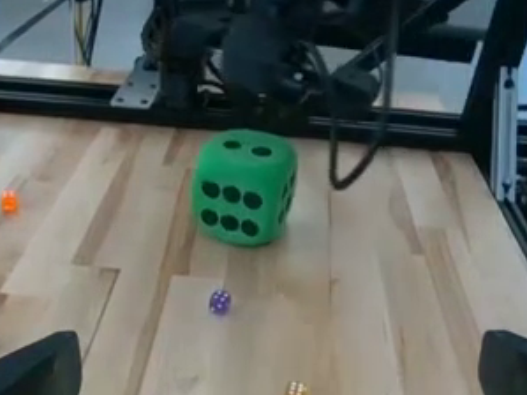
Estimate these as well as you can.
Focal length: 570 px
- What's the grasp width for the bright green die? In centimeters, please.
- About 8.7 cm.
